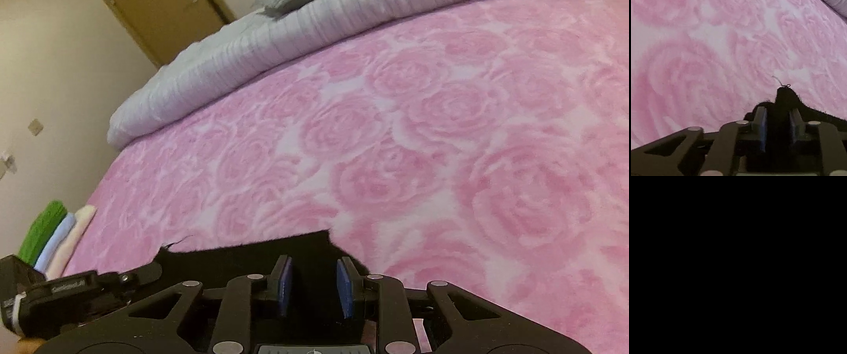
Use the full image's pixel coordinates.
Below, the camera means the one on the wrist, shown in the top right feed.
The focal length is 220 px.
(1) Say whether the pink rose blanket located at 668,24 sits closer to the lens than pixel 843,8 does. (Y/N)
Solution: Y
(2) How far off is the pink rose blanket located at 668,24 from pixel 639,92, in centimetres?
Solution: 8.8
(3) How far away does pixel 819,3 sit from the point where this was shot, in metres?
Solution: 0.630
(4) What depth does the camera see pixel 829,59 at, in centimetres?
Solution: 45.5
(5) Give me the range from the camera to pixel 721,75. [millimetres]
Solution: 227
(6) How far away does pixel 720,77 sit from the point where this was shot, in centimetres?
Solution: 22.4
